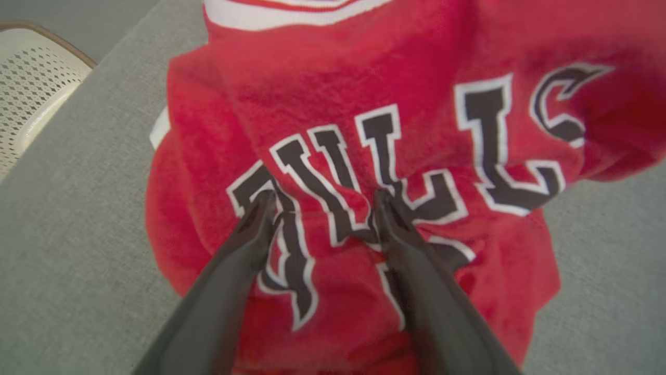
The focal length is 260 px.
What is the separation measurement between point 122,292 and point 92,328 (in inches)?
0.94

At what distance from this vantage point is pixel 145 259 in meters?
0.129

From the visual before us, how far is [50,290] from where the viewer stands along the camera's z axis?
106mm

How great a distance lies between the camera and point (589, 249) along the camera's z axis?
13.6cm

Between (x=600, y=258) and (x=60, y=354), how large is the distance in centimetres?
29.3

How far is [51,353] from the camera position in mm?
124

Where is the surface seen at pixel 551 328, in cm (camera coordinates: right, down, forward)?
(11.2, 7.6, 12.6)

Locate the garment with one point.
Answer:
(364, 103)

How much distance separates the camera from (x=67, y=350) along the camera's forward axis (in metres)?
0.122

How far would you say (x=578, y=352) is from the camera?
0.406 feet

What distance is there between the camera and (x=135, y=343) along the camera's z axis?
12.4cm

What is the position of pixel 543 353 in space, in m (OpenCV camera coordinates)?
(0.107, 0.087, 0.123)

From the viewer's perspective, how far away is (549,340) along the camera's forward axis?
4.91 inches

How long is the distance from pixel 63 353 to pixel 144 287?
55mm
